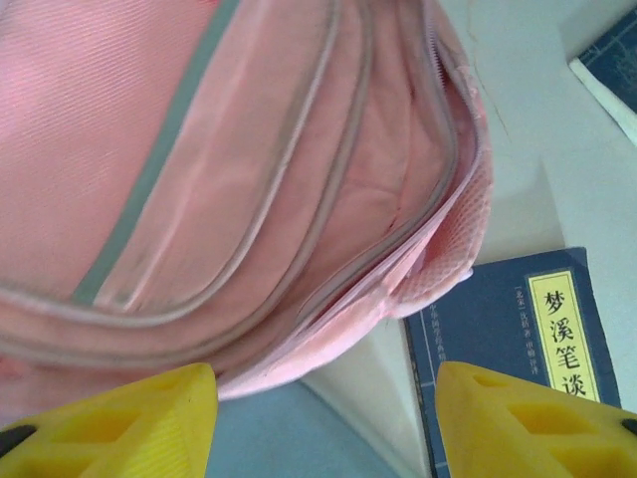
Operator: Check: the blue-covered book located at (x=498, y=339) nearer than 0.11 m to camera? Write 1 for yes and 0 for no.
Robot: 0
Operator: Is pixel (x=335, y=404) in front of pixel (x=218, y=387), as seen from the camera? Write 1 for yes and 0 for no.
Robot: 0
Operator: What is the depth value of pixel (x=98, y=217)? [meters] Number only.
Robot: 0.169
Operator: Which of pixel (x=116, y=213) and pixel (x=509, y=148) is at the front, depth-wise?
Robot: pixel (x=116, y=213)
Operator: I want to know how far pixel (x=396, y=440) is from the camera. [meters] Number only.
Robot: 0.242
